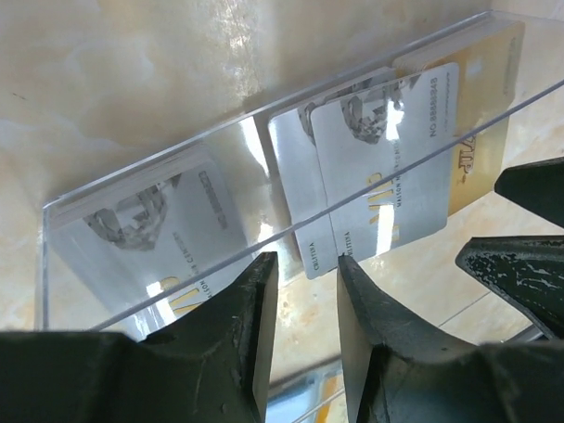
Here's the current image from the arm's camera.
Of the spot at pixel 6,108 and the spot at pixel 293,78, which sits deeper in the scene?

spot at pixel 293,78

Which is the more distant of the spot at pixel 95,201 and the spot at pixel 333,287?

spot at pixel 333,287

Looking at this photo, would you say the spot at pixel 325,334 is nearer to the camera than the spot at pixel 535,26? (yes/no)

No.

